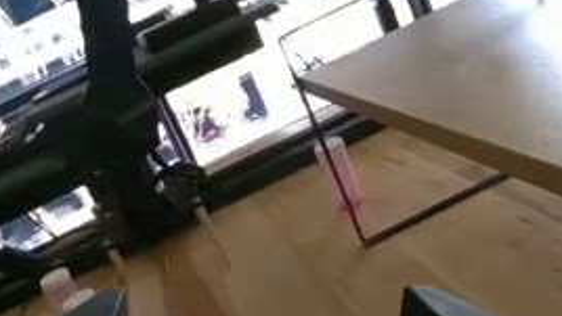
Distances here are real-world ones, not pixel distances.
The estimated distance from the point at <290, 143> to the point at <97, 287> is 0.280 metres.
Between the point at <170, 70> and the point at <495, 126>, the distance is 0.880 metres.
Of the point at <97, 287> and the point at <472, 78>, the one with the larger depth is the point at <97, 287>.
In this photo, of the point at <321, 95> and the point at <250, 204>, the one closer to the camera is the point at <321, 95>.
The distance between the lens and the point at <290, 143> is 0.810 metres.
The distance between the lens and the point at <495, 126> is 0.273 metres.
The depth of the point at <170, 70> is 1.103 metres.
